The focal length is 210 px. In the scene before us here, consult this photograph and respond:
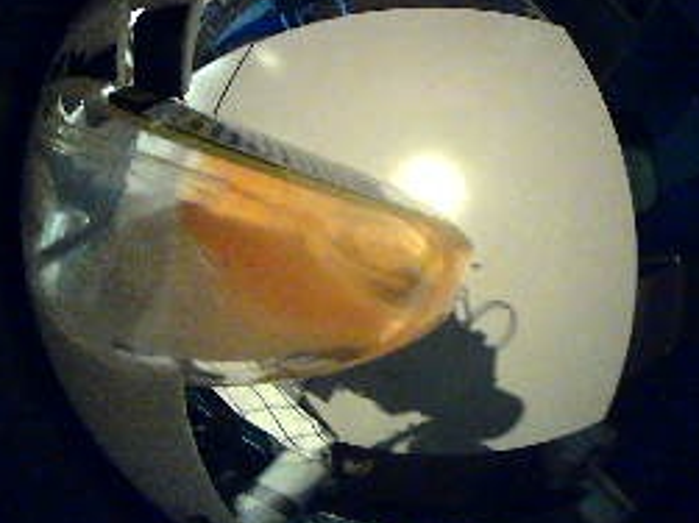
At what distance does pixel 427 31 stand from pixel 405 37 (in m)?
0.05

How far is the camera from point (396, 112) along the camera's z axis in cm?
25.2

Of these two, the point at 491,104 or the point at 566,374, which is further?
the point at 491,104

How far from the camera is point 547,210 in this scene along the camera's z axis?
179 mm

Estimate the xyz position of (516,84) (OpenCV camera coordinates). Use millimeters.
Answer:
(252, -277, 181)

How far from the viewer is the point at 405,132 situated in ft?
0.81

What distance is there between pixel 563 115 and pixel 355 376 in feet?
1.64

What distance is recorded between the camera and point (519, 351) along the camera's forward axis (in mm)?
194

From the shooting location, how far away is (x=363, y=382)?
0.26 metres

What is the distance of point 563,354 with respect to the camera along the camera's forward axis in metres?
0.17

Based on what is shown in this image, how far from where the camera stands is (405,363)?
23.9cm

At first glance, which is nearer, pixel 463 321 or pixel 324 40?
pixel 463 321

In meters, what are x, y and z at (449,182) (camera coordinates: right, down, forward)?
(0.122, -0.097, 0.226)

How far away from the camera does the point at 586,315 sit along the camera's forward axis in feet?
0.52

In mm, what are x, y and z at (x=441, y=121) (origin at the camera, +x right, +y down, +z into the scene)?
(121, -195, 229)

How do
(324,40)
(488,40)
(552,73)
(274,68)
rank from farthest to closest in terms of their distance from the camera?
(274,68) → (324,40) → (488,40) → (552,73)

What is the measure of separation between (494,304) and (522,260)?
0.06 m

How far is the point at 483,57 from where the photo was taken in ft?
0.65

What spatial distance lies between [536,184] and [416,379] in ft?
0.95

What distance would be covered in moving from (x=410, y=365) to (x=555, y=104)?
1.475ft

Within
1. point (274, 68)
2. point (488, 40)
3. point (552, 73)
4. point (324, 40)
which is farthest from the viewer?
point (274, 68)

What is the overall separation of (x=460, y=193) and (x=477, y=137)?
8.9cm

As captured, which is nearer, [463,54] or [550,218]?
[550,218]
